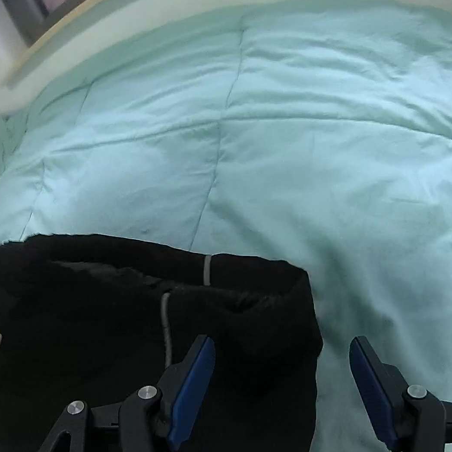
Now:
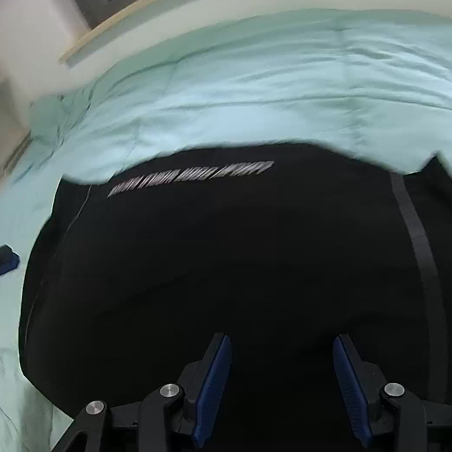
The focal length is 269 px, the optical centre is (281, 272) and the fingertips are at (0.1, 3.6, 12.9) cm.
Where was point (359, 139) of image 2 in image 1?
[214, 180]
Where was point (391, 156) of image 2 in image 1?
[243, 203]
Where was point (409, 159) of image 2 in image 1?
[263, 207]
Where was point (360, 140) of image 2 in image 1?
[214, 182]
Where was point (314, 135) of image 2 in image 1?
[168, 181]
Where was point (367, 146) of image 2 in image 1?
[218, 190]
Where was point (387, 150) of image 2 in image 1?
[238, 195]
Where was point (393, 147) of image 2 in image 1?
[246, 190]
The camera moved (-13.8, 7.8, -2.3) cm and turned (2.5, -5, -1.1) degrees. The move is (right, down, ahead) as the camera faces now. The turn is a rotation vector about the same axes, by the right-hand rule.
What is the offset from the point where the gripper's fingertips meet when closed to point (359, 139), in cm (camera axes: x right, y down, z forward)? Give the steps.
In image 1: (214, 180)
Lens distortion: too large to triangulate
Estimated depth ≈ 28.2 cm
Right of the camera ≈ 9.2 cm
Down from the camera ≈ -15.9 cm
Offset = (right, down, depth) − fingertips = (9.2, -15.9, 28.2) − (0.1, 3.6, 12.9) = (9.1, -19.5, 15.3) cm
Between the fingers? no
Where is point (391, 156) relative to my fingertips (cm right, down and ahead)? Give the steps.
In image 1: (243, 203)
Lens distortion: too large to triangulate
Estimated depth ≈ 26.5 cm
Right of the camera ≈ 12.4 cm
Down from the camera ≈ -13.1 cm
Offset = (right, down, depth) − fingertips = (12.4, -13.1, 26.5) − (0.1, 3.6, 12.9) = (12.3, -16.7, 13.6) cm
Between the fingers? no
